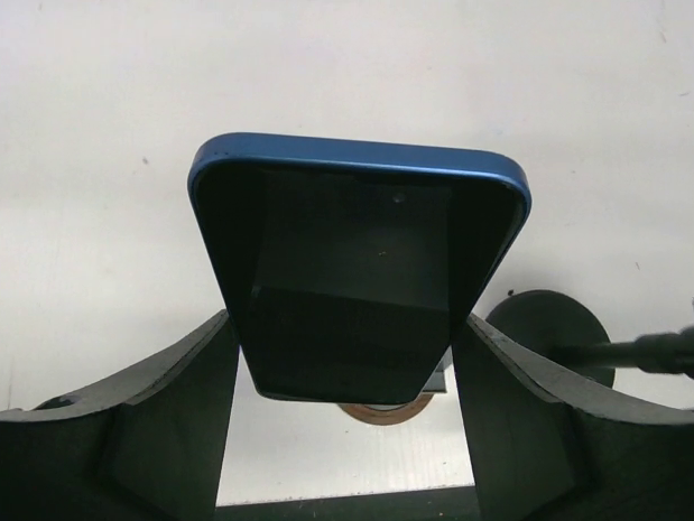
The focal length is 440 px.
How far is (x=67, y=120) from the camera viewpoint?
1.245 ft

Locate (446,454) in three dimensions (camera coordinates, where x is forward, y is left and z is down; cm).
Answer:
(33.1, -7.6, 14.9)

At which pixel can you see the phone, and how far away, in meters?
[357,273], 0.114 meters

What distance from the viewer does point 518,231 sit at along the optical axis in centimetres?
9.7

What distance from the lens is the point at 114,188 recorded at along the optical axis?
367 mm

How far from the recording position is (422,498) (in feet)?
1.056

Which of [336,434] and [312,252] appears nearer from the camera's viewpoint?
[312,252]

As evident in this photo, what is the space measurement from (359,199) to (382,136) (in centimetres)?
32.4

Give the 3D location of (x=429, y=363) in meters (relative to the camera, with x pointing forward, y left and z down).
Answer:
(0.160, -0.030, 0.038)

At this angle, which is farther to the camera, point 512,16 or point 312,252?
point 512,16

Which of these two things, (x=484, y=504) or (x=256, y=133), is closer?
(x=256, y=133)

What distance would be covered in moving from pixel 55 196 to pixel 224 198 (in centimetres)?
34.6

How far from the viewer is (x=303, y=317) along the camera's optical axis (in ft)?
0.443

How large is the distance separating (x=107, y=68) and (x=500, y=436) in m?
0.441

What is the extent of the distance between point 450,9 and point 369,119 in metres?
0.154

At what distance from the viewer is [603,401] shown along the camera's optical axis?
0.072 meters

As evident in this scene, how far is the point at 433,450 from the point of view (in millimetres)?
331

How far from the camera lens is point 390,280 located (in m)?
0.115
